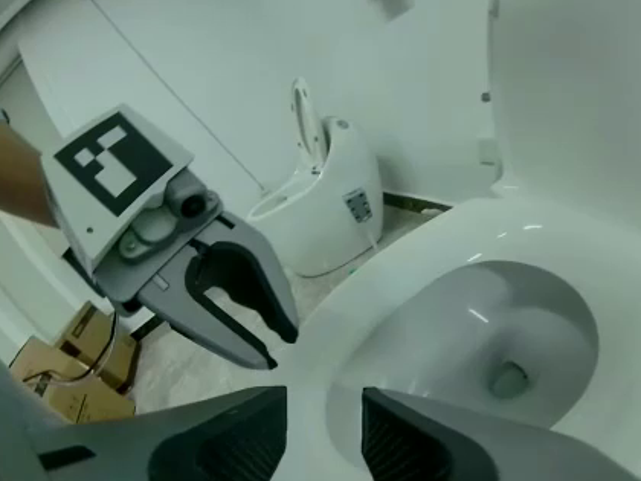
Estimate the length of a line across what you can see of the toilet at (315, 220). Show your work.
Actual span ≈ 72.7 cm
Endpoints: (297, 274), (349, 122)
Span in the image = √((349 − 297)² + (274 − 122)²) = 161 px
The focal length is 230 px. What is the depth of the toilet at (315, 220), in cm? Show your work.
Distance from the camera = focal length × actual span ÷ span in the image = 230 × 72.7 ÷ 161 = 103.9 cm
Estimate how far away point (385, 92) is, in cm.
82.0
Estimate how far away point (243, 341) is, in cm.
13.4
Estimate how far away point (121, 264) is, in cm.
10.7
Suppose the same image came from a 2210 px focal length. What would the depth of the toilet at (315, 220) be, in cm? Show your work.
Distance from the camera = focal length × actual span ÷ span in the image = 2210 × 72.7 ÷ 161 = 997.9 cm
